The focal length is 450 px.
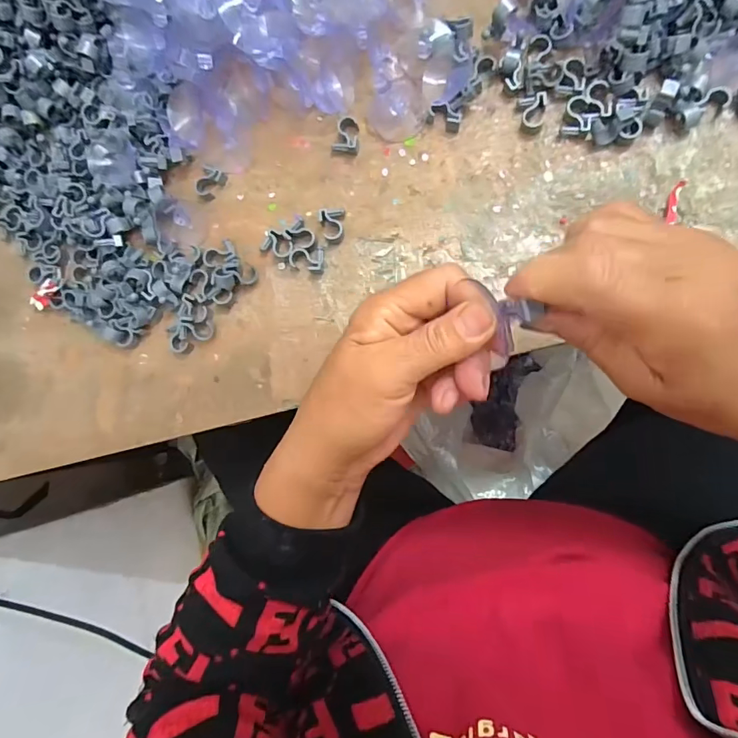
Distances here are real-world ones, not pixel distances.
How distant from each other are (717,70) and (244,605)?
46.0cm

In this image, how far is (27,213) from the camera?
368 millimetres

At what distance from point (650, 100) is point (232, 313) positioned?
330 millimetres

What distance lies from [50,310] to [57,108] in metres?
0.17

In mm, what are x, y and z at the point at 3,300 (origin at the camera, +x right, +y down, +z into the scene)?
(-311, -59, 385)

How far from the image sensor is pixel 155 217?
349mm

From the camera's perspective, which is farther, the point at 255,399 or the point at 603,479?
the point at 603,479

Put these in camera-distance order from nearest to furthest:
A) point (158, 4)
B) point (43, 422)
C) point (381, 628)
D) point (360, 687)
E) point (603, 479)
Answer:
point (360, 687)
point (381, 628)
point (158, 4)
point (43, 422)
point (603, 479)

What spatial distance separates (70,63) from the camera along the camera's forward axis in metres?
0.37

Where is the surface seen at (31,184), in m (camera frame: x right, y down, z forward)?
(-0.273, -0.149, 0.366)

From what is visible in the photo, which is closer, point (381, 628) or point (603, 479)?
point (381, 628)

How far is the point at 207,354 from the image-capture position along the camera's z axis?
1.144 feet

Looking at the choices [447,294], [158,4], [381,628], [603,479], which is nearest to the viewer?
[447,294]

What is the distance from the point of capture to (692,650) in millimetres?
244

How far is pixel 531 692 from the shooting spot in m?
0.24

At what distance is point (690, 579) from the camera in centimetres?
30.5

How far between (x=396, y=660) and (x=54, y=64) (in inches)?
19.64

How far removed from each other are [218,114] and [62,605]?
68.2 centimetres

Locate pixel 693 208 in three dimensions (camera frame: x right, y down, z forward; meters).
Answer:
(0.217, -0.108, 0.303)

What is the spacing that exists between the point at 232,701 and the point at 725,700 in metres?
0.24

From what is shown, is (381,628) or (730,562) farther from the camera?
(730,562)

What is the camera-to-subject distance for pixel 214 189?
0.36 metres

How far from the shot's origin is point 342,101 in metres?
0.34
